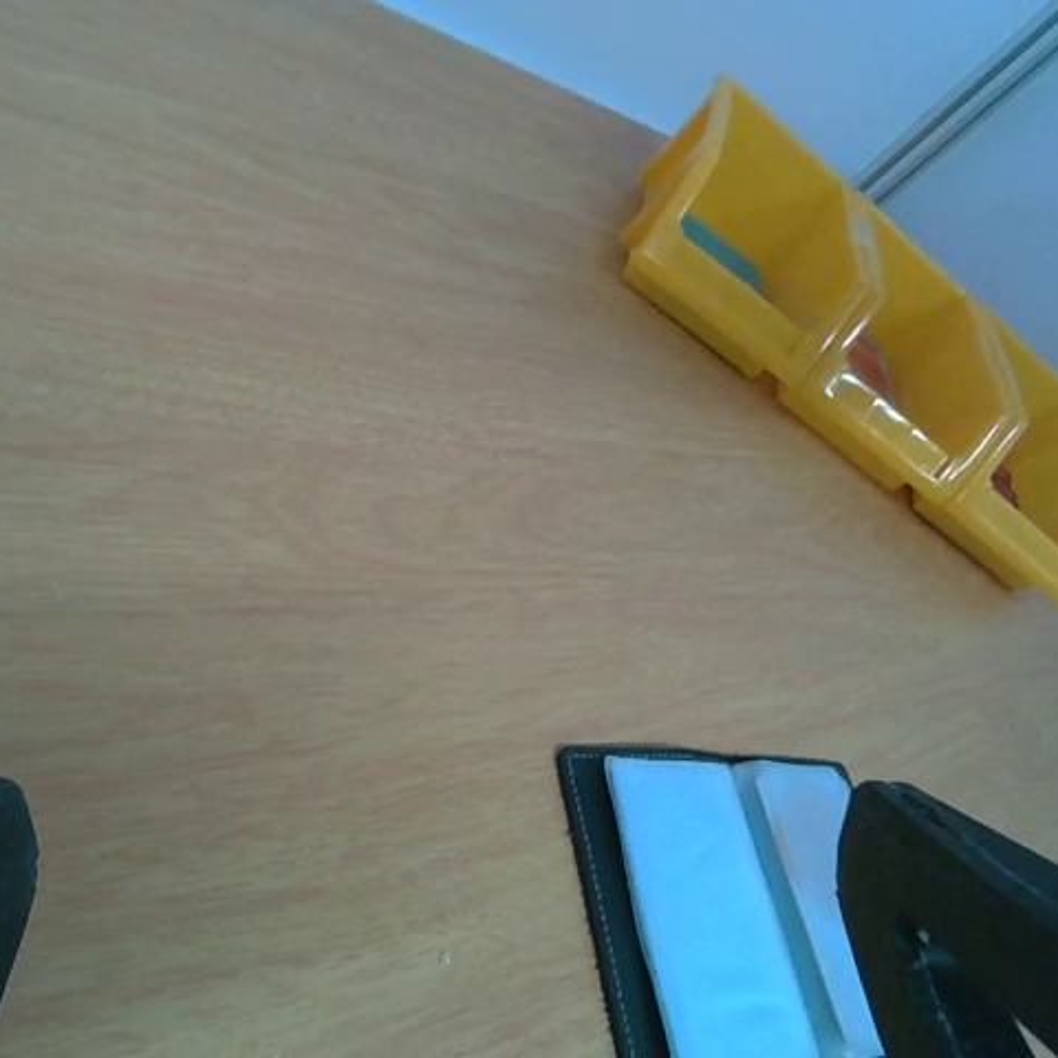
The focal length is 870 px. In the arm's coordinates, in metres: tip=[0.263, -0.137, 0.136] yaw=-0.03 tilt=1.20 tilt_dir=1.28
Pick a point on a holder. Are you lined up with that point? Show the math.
Holder: at (719, 891)
Spot straight below the gripper: (107, 999)
Error right in the image ≈ 0.186 m
Error up in the image ≈ 0.048 m
Image right, in the arm's axes = (cos(yaw), sin(yaw)) = (cos(-0.03), sin(-0.03)) = (1.000, -0.030)
Image up, in the arm's axes = (-sin(yaw), cos(yaw)) = (0.030, 1.000)
Move = error right × image right + error up × image up = 0.186 × (1.000, -0.030) + 0.048 × (0.030, 1.000) = (0.187, 0.042) m
Goal = tip + move = (0.263, -0.137) + (0.187, 0.042) = (0.450, -0.095) m
Distance to move = √(0.187² + 0.042²) = 0.192 m
Lined up (within 0.02 m)? 0.192 ≥ 0.02, so no
